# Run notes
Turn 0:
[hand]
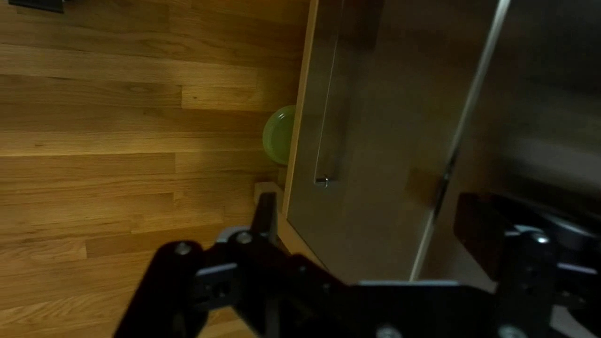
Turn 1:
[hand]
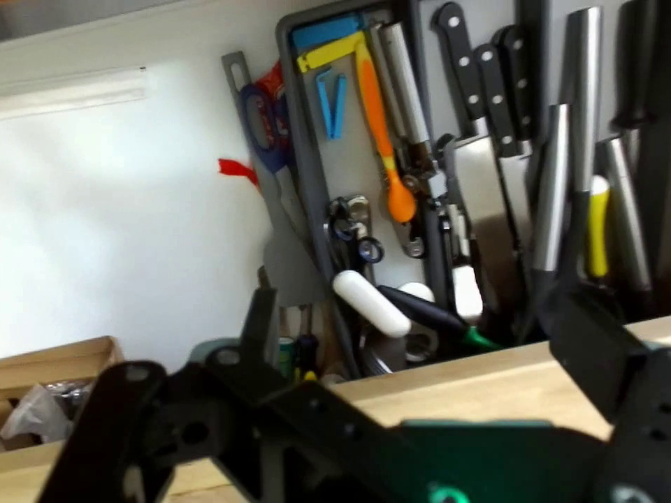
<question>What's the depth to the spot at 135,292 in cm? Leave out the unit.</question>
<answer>53.2</answer>
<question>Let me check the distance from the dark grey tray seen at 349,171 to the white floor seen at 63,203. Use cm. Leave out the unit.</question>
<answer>27.5</answer>
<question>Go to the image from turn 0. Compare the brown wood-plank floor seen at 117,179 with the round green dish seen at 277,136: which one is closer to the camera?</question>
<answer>brown wood-plank floor</answer>
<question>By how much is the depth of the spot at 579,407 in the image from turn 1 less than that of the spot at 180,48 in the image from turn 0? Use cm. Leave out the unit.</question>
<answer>36.1</answer>
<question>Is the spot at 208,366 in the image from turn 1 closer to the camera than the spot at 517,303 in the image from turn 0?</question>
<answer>nope</answer>
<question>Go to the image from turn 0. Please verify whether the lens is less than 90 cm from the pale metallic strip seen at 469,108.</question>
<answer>yep</answer>
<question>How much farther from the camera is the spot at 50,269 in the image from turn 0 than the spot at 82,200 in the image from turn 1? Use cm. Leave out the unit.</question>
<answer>35.8</answer>
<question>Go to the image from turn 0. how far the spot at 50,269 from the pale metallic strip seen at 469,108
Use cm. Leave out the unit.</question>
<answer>97.3</answer>
